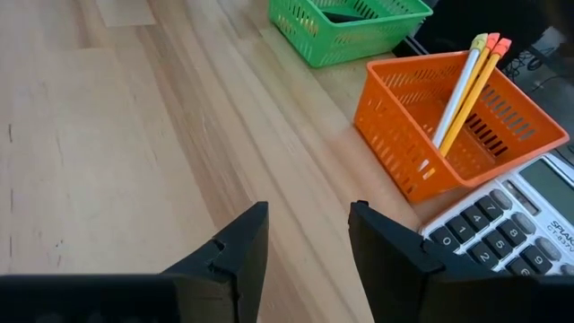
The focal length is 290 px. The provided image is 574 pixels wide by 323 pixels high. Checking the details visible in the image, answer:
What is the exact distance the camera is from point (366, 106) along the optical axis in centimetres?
23.4

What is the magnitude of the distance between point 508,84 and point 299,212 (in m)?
0.23

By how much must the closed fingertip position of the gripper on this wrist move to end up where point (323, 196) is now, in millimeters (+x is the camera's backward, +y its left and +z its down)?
(-103, -17, 6)

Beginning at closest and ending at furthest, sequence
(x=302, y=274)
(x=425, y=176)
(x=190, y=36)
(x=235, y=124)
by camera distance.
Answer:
(x=302, y=274)
(x=425, y=176)
(x=235, y=124)
(x=190, y=36)

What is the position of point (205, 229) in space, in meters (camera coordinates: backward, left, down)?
(-0.176, 0.048, 0.040)

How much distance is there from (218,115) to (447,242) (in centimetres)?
19.0

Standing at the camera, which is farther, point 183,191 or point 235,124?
point 235,124

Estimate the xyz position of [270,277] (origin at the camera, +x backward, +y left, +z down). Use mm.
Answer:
(-171, 8, 68)

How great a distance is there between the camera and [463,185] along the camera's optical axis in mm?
174

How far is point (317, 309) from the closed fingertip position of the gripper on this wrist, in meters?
0.09

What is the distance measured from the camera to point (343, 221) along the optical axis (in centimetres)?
20.5

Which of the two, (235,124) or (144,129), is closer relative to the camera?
(144,129)

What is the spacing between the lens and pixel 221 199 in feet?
0.62

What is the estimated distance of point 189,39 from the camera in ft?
0.88

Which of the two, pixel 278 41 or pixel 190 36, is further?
pixel 278 41

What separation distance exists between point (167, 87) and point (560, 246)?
317mm

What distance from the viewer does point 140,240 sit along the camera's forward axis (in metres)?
0.16

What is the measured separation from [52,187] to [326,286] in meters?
0.17

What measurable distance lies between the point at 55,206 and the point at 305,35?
0.773ft

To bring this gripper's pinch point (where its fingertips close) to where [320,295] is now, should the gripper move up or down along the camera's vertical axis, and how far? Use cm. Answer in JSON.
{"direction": "down", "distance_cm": 6.1}

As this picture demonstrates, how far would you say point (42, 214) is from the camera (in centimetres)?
15.7

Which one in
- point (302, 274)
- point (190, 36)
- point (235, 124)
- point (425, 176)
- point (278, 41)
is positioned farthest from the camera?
point (278, 41)

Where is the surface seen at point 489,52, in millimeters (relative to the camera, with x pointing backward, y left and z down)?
(-270, -192, -103)

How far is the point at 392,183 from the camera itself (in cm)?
23.6

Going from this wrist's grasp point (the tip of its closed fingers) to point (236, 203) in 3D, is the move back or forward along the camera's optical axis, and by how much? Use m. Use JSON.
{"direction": "forward", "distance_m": 0.082}

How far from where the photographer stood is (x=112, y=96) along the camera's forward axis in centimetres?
21.1

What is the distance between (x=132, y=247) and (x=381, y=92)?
19.0 centimetres
